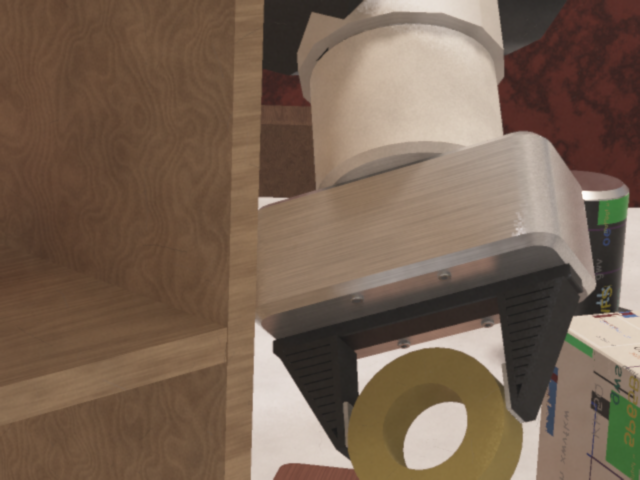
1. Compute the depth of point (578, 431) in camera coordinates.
about 77.6 centimeters
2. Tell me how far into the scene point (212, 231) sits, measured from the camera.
about 57.3 centimeters
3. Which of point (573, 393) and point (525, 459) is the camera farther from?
point (525, 459)
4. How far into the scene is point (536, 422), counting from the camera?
about 106.3 centimeters
